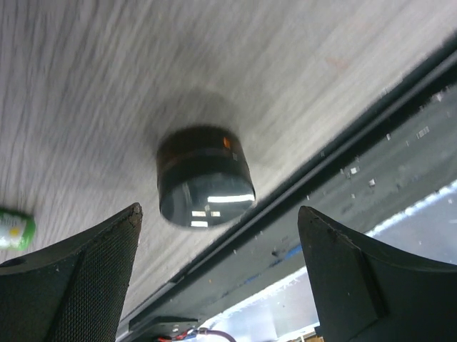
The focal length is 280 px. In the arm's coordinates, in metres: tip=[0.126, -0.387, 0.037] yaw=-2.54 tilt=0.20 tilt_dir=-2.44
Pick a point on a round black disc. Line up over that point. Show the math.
Round black disc: at (206, 178)
Spot straight below the gripper: (222, 206)
Error right in the image ≈ -0.008 m
Error up in the image ≈ 0.036 m
Image right, in the arm's axes = (cos(yaw), sin(yaw)) = (cos(-2.54), sin(-2.54)) = (-0.824, -0.566)
Image up, in the arm's axes = (-sin(yaw), cos(yaw)) = (0.566, -0.824)
Move = error right · image right + error up · image up = -0.008 · (-0.824, -0.566) + 0.036 · (0.566, -0.824) = (0.027, -0.025) m
Goal = tip + move = (0.126, -0.387) + (0.027, -0.025) = (0.153, -0.412) m
Distance to move = √(0.027² + (-0.025)²) = 0.037 m
Lined up before the move (within 0.02 m)? 0.037 ≥ 0.02, so no
